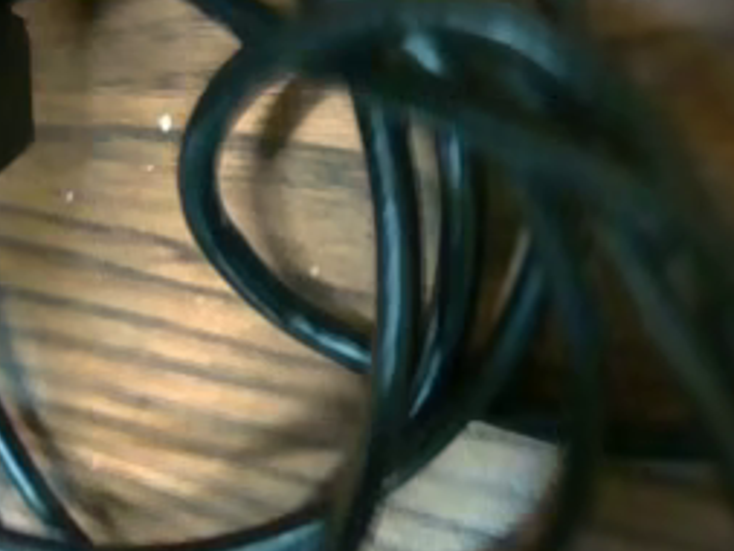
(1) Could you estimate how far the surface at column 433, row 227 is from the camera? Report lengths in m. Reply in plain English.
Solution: The camera sees the surface at column 433, row 227 at a depth of 0.10 meters.
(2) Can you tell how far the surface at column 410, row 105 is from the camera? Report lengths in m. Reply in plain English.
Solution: The surface at column 410, row 105 appears at a camera distance of 0.09 meters.
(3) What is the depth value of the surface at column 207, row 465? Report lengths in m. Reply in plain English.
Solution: From the viewpoint of this photo, the surface at column 207, row 465 is 0.12 meters away.
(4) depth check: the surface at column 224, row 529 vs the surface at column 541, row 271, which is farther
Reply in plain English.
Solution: Between the surface at column 224, row 529 and the surface at column 541, row 271, the more distant from the lens is the surface at column 224, row 529.
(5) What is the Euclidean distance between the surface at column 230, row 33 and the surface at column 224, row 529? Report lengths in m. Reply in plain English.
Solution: A string stretched from the surface at column 230, row 33 to the surface at column 224, row 529 would measure 0.06 meters.
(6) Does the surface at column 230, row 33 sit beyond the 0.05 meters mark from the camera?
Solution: Yes
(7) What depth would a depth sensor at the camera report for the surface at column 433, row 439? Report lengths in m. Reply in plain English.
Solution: The estimated depth of the surface at column 433, row 439 from the camera is 0.11 meters.
